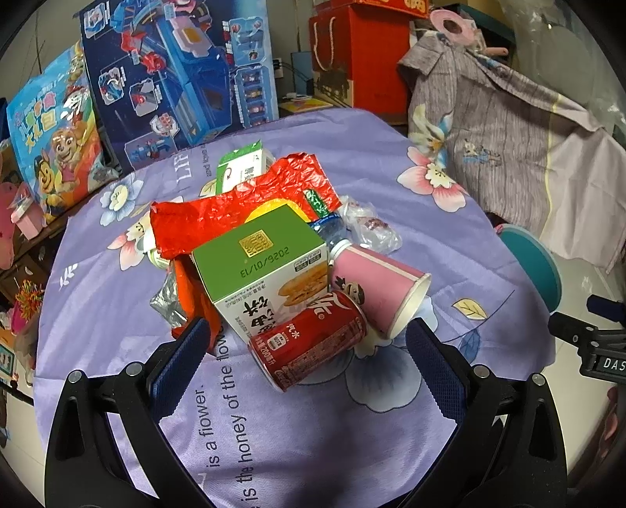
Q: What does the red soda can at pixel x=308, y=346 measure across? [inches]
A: 1.7 in.
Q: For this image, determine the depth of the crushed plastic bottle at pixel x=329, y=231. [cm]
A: 26.2 cm.
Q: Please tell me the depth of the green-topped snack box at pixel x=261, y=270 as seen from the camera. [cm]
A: 17.1 cm.
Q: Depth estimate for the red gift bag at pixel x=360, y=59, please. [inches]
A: 19.2 in.
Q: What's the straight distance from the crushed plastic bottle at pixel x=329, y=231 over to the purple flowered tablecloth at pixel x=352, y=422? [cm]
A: 19.8 cm.
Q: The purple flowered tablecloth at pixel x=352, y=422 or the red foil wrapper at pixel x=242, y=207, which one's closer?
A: The purple flowered tablecloth.
